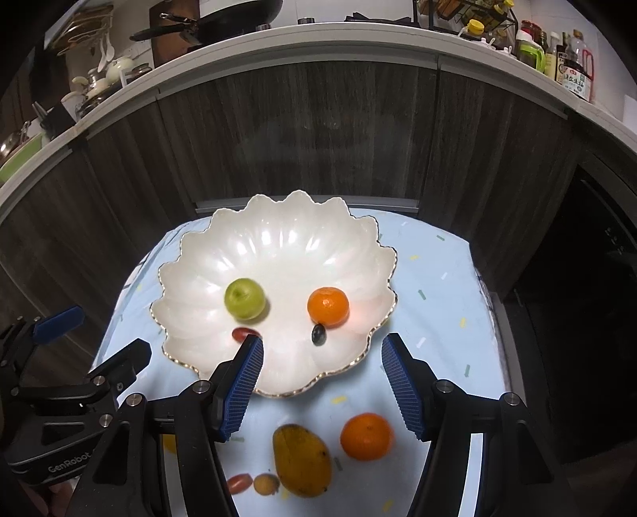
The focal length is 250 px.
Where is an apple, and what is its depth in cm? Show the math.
Location: (244, 298)
Edges: (230, 313), (259, 285)
Apparent span = √((259 − 230)² + (313 − 285)²) = 40 px
Actual span ≈ 4.6 cm
Depth = focal length × actual span / apparent span = 250 × 4.6 / 40 = 28.8 cm
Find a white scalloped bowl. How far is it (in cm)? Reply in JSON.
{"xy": [295, 245], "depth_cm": 35.2}
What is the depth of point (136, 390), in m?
0.220
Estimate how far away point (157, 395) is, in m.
0.220
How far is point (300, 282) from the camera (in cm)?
32.1
